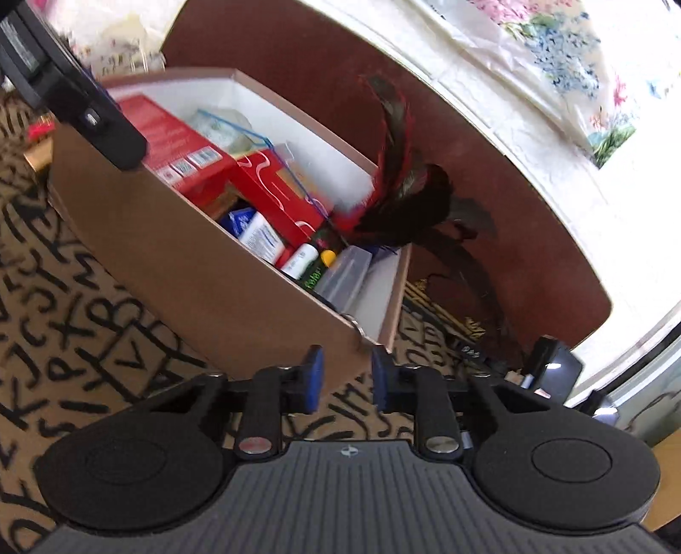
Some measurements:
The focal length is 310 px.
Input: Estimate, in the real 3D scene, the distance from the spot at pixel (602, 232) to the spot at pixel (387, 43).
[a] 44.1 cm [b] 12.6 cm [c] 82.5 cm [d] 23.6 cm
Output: [a]
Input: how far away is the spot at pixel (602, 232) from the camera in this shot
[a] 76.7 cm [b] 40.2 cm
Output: [b]
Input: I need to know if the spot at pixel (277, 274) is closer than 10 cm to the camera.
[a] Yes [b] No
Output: [b]
